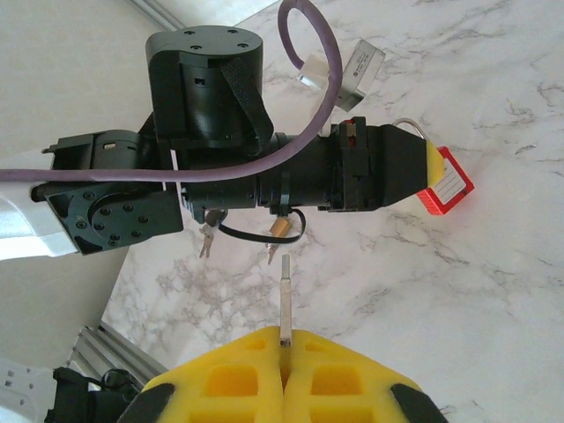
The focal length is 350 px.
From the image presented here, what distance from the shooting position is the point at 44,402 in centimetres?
38.1

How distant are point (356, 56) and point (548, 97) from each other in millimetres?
178

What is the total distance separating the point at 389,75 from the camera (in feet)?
1.375

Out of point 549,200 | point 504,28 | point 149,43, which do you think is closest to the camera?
point 149,43

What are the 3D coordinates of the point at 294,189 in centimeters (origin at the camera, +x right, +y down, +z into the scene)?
(0.9, -1.7, 23.6)

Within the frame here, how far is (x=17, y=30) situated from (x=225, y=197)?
0.703 meters

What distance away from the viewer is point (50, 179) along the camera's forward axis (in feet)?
0.634

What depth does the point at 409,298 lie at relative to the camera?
30.5 centimetres

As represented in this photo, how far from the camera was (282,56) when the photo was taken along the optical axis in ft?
1.985

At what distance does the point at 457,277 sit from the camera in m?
0.284

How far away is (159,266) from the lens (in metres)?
0.620

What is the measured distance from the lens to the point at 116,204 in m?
0.201

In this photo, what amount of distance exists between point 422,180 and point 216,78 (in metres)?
0.157

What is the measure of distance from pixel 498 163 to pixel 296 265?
22.7cm

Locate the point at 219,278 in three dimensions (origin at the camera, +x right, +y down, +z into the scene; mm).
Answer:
(-88, 90, 492)

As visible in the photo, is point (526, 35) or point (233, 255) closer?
point (526, 35)

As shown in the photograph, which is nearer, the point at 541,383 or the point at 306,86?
the point at 541,383
